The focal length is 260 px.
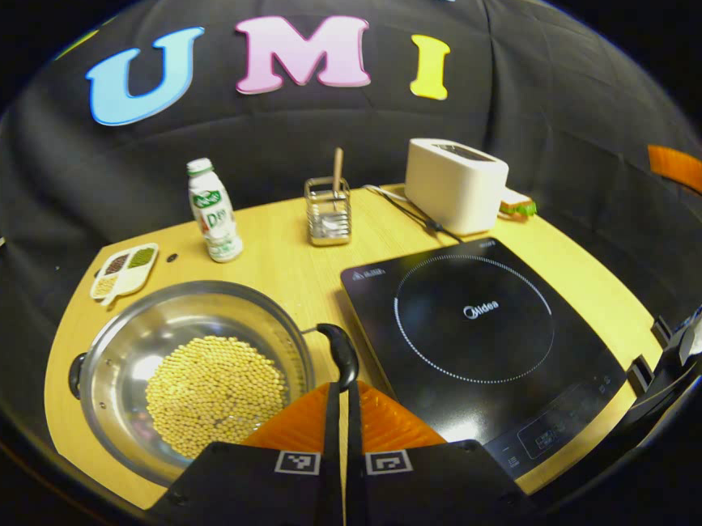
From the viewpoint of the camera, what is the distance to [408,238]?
18.44 inches

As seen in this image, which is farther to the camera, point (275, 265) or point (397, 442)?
point (275, 265)

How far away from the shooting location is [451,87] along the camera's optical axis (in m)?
0.63

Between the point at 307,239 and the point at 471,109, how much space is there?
0.81m

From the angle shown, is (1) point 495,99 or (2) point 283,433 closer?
(2) point 283,433

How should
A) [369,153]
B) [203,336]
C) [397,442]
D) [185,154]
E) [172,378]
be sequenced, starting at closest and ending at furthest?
[397,442]
[172,378]
[203,336]
[185,154]
[369,153]

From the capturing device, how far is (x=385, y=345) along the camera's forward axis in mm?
230

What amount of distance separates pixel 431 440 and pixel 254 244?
46.1 centimetres

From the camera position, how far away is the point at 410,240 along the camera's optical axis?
18.13 inches

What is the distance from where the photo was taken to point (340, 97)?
55.0 centimetres

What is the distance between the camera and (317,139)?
603 millimetres

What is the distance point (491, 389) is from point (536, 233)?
465mm

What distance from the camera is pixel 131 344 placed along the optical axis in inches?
8.93

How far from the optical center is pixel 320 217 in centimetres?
44.5

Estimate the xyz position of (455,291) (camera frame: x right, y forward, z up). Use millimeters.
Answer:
(121, 282, -37)

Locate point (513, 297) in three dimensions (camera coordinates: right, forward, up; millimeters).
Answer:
(196, 266, -46)

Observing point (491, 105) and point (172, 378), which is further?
point (491, 105)

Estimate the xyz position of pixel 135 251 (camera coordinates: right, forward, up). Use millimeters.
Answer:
(-468, 422, 32)

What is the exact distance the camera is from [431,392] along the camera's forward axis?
186 millimetres

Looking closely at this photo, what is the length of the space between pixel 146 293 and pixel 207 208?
210 mm

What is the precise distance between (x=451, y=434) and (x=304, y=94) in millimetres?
757

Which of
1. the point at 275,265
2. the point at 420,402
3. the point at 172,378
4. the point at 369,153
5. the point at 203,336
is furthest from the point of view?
the point at 369,153

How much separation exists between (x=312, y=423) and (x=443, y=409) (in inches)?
5.42
